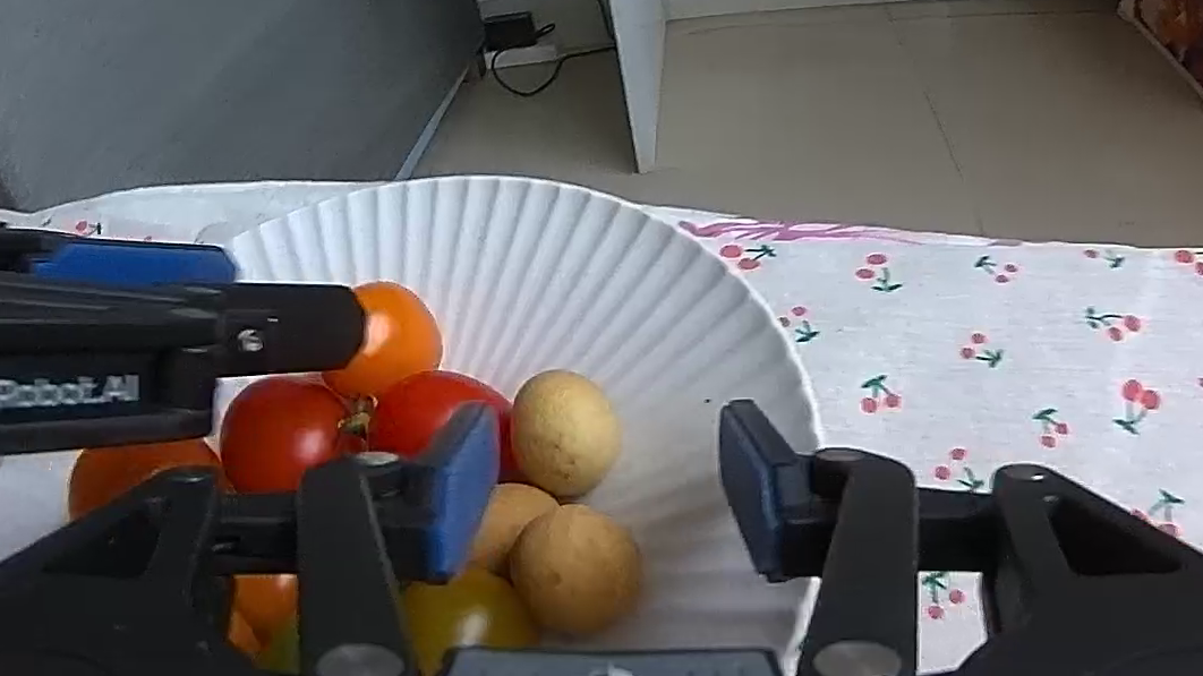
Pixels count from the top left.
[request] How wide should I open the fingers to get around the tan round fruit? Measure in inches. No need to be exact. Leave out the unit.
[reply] 1
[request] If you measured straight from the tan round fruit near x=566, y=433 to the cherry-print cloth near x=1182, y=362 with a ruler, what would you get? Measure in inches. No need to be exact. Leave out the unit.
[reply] 7
